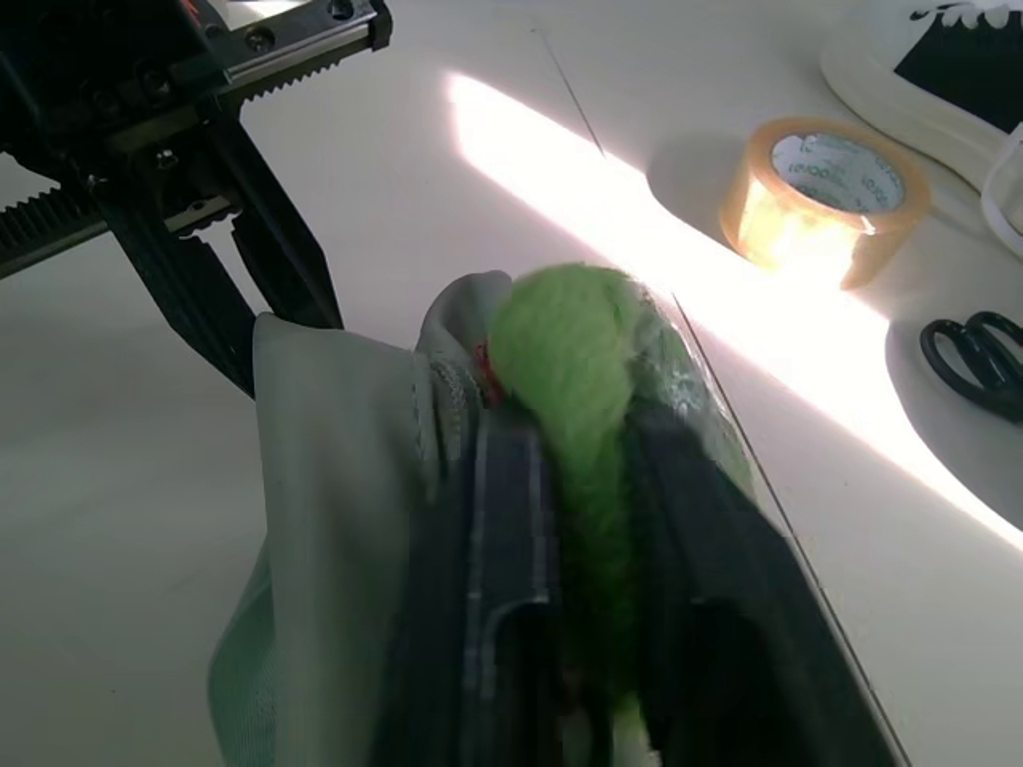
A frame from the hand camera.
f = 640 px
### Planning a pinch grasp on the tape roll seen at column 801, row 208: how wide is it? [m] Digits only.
0.094

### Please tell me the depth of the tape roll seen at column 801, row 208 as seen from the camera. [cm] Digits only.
32.9

